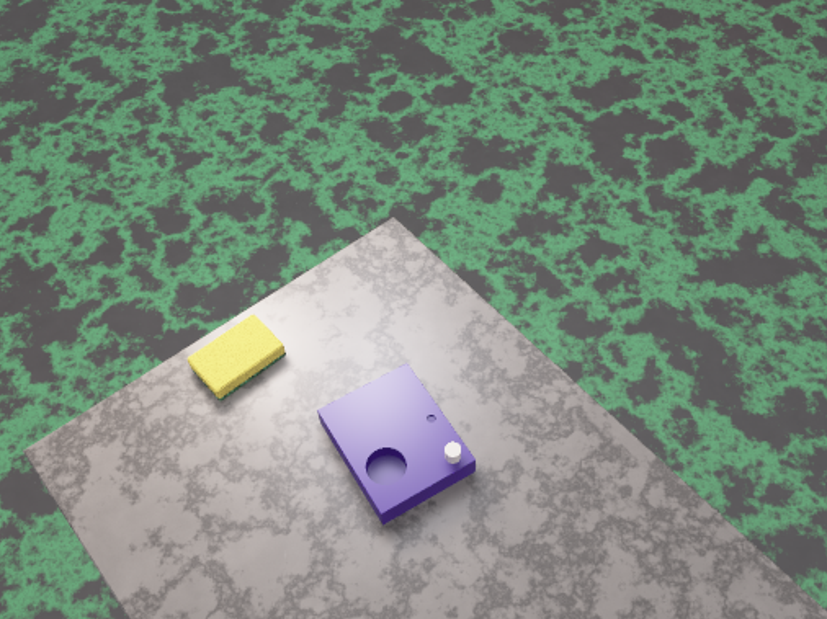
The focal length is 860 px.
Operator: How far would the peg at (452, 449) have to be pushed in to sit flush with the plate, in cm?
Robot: 1.7 cm
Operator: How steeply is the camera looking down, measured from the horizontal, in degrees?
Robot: 54 degrees
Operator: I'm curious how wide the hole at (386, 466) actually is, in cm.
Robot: 4.7 cm
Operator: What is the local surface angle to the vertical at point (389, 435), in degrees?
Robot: 90 degrees
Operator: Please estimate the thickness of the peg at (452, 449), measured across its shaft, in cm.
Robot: 1.9 cm
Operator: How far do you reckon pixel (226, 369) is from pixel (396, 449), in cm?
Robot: 24.1 cm
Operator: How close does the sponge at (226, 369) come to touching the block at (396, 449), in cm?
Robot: 10.6 cm
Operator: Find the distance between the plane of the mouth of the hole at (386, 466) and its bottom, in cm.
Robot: 2.0 cm
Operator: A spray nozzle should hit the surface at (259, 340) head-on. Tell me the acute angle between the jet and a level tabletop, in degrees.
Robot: 90 degrees
